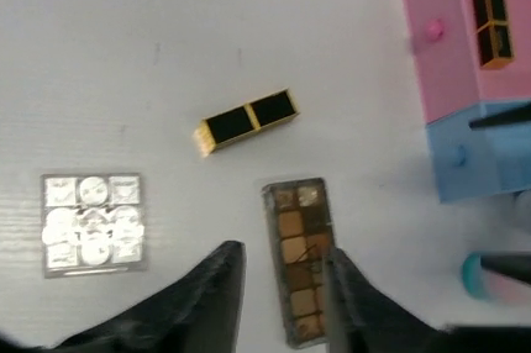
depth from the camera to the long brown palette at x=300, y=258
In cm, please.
38 cm.
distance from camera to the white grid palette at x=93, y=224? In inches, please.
13 in.
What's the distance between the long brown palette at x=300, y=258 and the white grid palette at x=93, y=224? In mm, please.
155 mm.
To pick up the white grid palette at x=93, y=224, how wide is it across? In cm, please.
7 cm.
